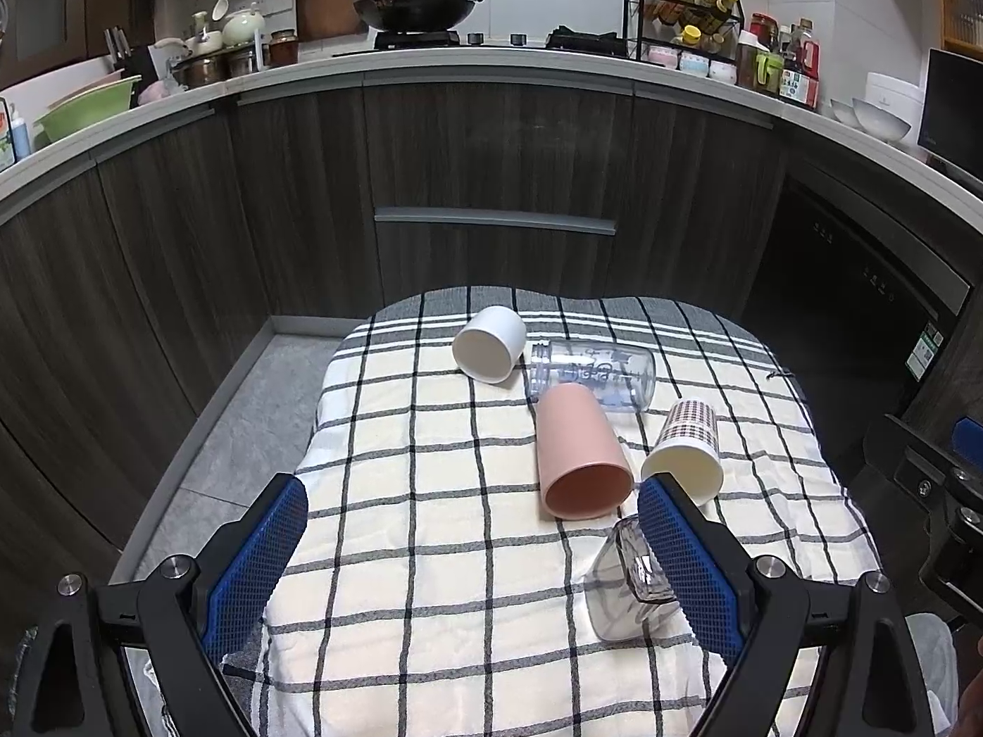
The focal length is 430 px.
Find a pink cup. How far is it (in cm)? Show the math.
Location: (565, 421)
Opposite edges: (537, 454), (620, 446)
Span in pixels = √((620 − 537)² + (454 − 446)²) = 83 px
True span ≈ 6.8 cm
Depth = focal length × true span ÷ span in pixels = 430 × 6.8 ÷ 83 = 35.2 cm
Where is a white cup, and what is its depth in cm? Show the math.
Location: (486, 348)
Opposite edges: (464, 372), (520, 317)
Span in pixels = √((520 − 464)² + (372 − 317)²) = 78 px
True span ≈ 8.5 cm
Depth = focal length × true span ÷ span in pixels = 430 × 8.5 ÷ 78 = 46.9 cm
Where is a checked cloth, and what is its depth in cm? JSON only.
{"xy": [424, 647], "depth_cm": 25.5}
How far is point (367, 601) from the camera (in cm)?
28.2
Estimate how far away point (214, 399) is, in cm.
100.2
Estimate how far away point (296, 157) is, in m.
0.937
